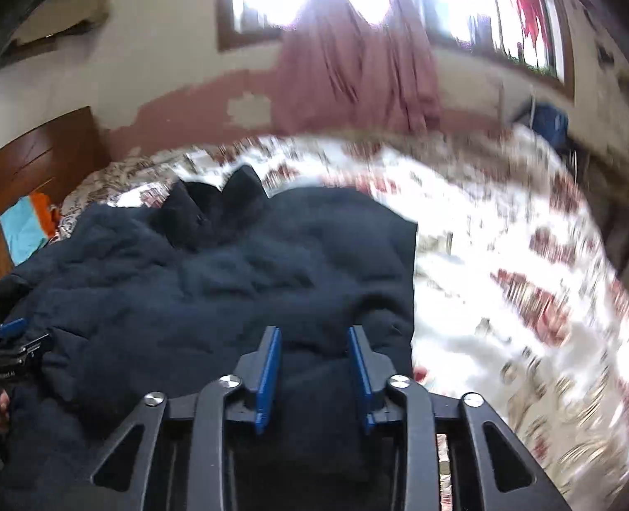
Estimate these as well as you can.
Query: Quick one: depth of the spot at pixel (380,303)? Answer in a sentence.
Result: The scene depth at the spot at pixel (380,303) is 184 millimeters.
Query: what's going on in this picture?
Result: a gripper with blue-tipped jaws is in front of a dark puffy garment laid out on a bed, in a room with worn walls and windows.
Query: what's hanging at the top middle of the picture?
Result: a pink curtain
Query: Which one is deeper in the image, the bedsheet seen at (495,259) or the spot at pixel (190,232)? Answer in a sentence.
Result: When the spot at pixel (190,232) and the bedsheet seen at (495,259) are compared by camera distance, the farther is the spot at pixel (190,232).
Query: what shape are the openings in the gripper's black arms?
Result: roughly triangular
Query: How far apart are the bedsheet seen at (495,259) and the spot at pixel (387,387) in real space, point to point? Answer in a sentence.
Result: The estimated distance from the spot at pixel (387,387) to the bedsheet seen at (495,259) is 338 millimeters.
